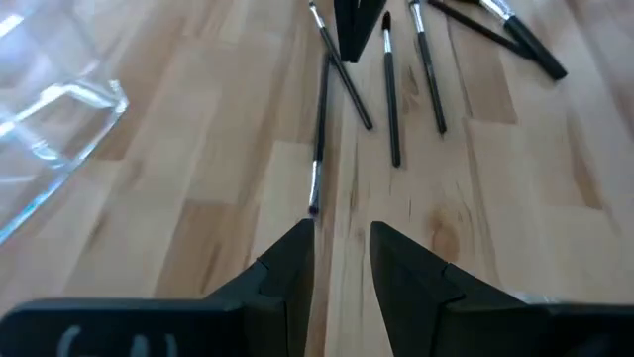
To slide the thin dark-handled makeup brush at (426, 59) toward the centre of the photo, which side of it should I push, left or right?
right

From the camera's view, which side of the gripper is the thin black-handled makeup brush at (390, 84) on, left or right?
right

